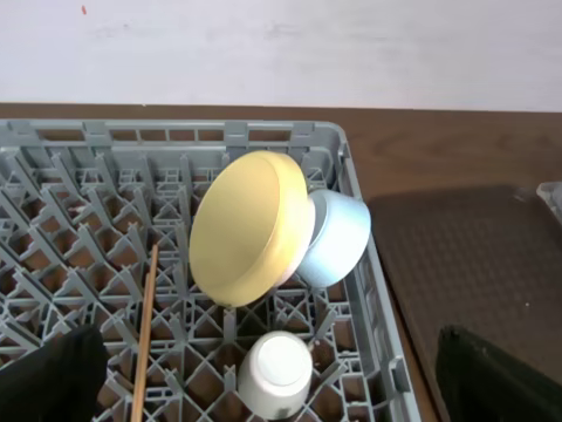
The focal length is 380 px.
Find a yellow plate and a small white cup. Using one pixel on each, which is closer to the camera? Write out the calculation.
Yellow plate: at (252, 226), depth ≈ 38.7 cm
Small white cup: at (275, 374), depth ≈ 33.1 cm
Comparison: 33.1 < 38.7
Answer: small white cup
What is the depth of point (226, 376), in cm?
40.4
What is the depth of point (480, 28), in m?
0.603
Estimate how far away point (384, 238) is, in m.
0.547
